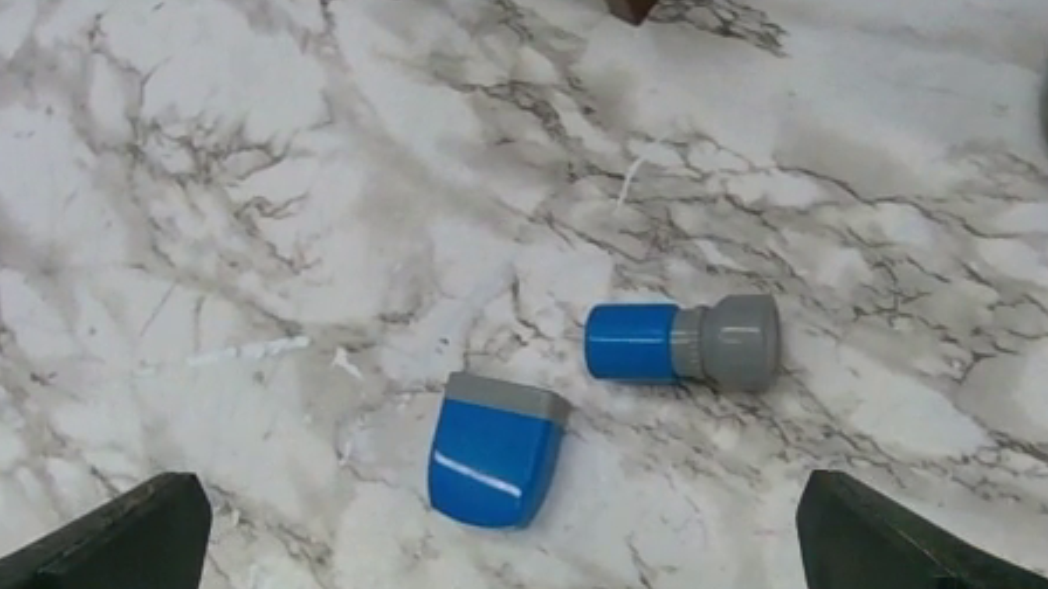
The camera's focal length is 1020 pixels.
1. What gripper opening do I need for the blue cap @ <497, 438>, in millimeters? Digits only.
45
